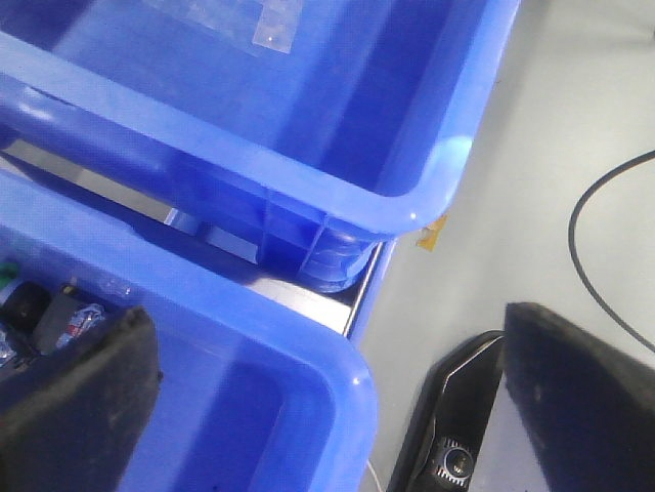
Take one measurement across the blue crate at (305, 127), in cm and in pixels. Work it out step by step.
Real span ≈ 20.5 cm
Opposite edges: (41, 145), (470, 145)
Apparent span = 470 − 41 = 429 px
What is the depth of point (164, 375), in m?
0.11
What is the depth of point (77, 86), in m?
0.20
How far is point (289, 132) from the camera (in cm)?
37.4
